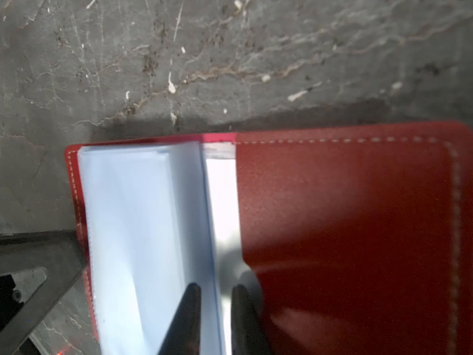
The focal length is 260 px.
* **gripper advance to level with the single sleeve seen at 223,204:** 0.017 m
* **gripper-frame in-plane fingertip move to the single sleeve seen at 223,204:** 0.003 m to the right and 0.025 m up
